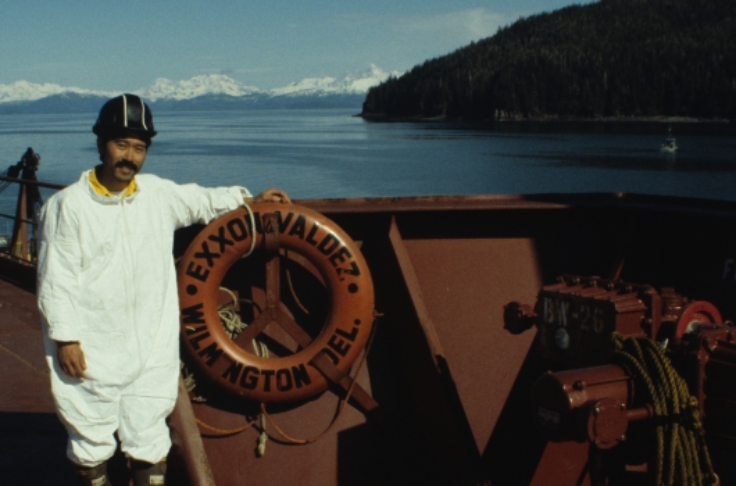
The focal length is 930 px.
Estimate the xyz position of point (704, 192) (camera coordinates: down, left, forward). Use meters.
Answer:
(-2.93, -19.38, 54.29)

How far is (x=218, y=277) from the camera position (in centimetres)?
329

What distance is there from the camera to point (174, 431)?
3189mm

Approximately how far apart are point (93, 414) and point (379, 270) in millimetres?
1240

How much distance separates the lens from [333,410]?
11.7 ft

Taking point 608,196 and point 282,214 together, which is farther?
point 608,196

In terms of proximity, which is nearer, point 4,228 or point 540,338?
point 540,338

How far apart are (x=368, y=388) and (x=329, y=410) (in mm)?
186

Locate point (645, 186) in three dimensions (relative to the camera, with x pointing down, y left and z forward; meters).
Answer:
(-3.38, -16.60, 56.42)

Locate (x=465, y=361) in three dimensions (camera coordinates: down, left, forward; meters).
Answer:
(0.47, -0.39, 3.73)

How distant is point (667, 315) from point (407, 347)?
1112mm

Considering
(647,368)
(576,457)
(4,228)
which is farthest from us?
(4,228)

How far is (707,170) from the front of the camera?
2583 inches

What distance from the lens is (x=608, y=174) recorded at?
2478 inches

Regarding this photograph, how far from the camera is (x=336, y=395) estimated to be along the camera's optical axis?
3560 millimetres

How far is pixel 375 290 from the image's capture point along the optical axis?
12.2 feet

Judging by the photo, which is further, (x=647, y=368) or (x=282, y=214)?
(x=282, y=214)

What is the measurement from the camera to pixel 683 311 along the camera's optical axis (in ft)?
9.04

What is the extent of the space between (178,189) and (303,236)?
18.6 inches

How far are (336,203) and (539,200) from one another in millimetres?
884

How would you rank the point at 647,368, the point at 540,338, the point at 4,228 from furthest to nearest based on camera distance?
the point at 4,228 → the point at 540,338 → the point at 647,368

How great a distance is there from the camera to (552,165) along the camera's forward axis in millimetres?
67602

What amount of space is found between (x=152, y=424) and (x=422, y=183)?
186 feet
